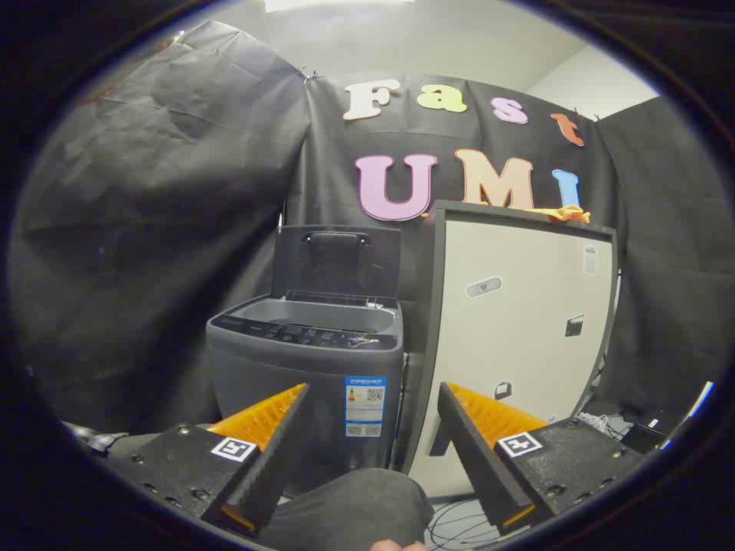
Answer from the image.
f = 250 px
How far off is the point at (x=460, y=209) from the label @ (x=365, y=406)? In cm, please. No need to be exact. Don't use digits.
Thirty-eight centimetres

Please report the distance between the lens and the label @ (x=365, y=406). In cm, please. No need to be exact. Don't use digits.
Thirty-six centimetres

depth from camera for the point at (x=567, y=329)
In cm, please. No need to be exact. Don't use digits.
Thirty-one centimetres

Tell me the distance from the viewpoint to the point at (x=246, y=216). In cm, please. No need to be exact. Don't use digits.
Sixty-eight centimetres

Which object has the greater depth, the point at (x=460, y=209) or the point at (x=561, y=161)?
The point at (x=561, y=161)

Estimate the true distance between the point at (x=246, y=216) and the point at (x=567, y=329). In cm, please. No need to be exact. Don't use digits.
Eighty-five centimetres

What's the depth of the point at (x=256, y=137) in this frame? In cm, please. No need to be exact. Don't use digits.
Sixty-three centimetres

